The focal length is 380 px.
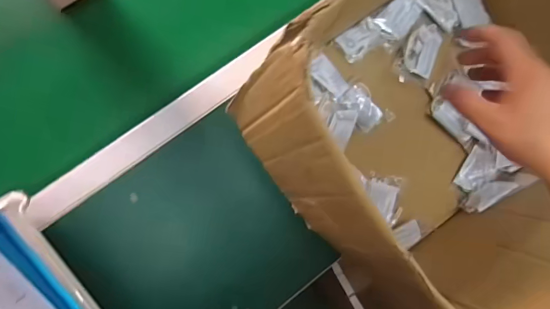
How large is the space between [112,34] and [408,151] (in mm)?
489

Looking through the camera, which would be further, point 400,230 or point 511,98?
point 400,230

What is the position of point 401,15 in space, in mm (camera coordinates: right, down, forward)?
(197, -215, 589)

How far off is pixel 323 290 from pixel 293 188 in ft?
3.428

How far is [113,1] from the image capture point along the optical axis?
560 millimetres

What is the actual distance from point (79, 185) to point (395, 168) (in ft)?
1.567

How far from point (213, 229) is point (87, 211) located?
183mm

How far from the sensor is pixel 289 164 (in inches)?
15.27

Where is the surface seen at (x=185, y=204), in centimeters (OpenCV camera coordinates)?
(-14.0, 7.9, 59.4)

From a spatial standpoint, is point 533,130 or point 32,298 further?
point 32,298

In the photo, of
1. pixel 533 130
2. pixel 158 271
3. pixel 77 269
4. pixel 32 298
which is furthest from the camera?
pixel 158 271

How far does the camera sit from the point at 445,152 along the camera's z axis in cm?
61.0

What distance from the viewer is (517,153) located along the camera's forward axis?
29.8cm

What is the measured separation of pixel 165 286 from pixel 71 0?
0.430 m

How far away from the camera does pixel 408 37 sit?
593 millimetres

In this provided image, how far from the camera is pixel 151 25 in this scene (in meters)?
0.588

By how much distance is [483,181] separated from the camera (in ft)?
1.979

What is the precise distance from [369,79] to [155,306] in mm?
476

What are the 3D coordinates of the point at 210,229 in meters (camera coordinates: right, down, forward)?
(-0.102, 0.119, 0.600)

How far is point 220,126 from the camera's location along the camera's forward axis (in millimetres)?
584

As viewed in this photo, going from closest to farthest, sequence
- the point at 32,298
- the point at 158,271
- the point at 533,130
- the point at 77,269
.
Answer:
the point at 533,130 → the point at 32,298 → the point at 77,269 → the point at 158,271

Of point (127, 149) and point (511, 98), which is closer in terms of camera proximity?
point (511, 98)

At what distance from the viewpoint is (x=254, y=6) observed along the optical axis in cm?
63.0
